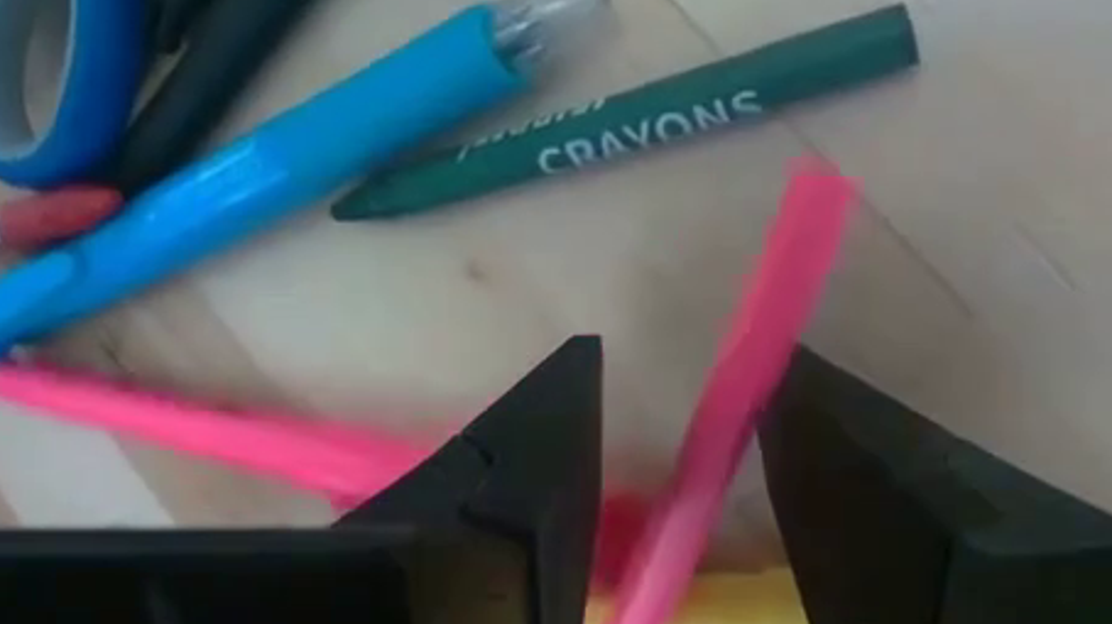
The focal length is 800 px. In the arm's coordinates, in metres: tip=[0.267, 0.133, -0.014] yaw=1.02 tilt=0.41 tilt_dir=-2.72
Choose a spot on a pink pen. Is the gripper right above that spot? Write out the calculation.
Pink pen: at (765, 314)
Spot straight below the gripper: (691, 357)
Gap right in the image ≈ 0.011 m
Gap up in the image ≈ 0.009 m
Image right, in the arm's axes = (cos(yaw), sin(yaw)) = (cos(1.02), sin(1.02)) = (0.523, 0.852)
Image up, in the arm's axes = (-sin(yaw), cos(yaw)) = (-0.852, 0.523)
Move = gap right · image right + gap up · image up = 0.011 · (0.523, 0.852) + 0.009 · (-0.852, 0.523) = (-0.002, 0.014) m
Target = tip + move = (0.267, 0.133) + (-0.002, 0.014) = (0.265, 0.147) m
Length of the move = √((-0.002)² + 0.014²) = 0.014 m
Lined up (within 0.02 m)? 0.014 < 0.02, so yes
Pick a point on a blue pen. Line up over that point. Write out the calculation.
Blue pen: at (241, 152)
Spot straight below the gripper: (691, 357)
Gap right in the image ≈ -0.068 m
Gap up in the image ≈ 0.029 m
Image right, in the arm's axes = (cos(yaw), sin(yaw)) = (cos(1.02), sin(1.02)) = (0.523, 0.852)
Image up, in the arm's axes = (-sin(yaw), cos(yaw)) = (-0.852, 0.523)
Move = gap right · image right + gap up · image up = -0.068 · (0.523, 0.852) + 0.029 · (-0.852, 0.523) = (-0.060, -0.043) m
Target = tip + move = (0.267, 0.133) + (-0.060, -0.043) = (0.207, 0.090) m
Length of the move = √((-0.060)² + (-0.043)²) = 0.074 m
Lined up before the move (within 0.02 m)? 0.074 ≥ 0.02, so no
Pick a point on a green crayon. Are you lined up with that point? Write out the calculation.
Green crayon: at (630, 116)
Spot straight below the gripper: (691, 357)
Gap right in the image ≈ -0.008 m
Gap up in the image ≈ 0.034 m
Image right, in the arm's axes = (cos(yaw), sin(yaw)) = (cos(1.02), sin(1.02)) = (0.523, 0.852)
Image up, in the arm's axes = (-sin(yaw), cos(yaw)) = (-0.852, 0.523)
Move = gap right · image right + gap up · image up = -0.008 · (0.523, 0.852) + 0.034 · (-0.852, 0.523) = (-0.033, 0.011) m
Target = tip + move = (0.267, 0.133) + (-0.033, 0.011) = (0.234, 0.144) m
Length of the move = √((-0.033)² + 0.011²) = 0.035 m
Lined up (within 0.02 m)? 0.035 ≥ 0.02, so no
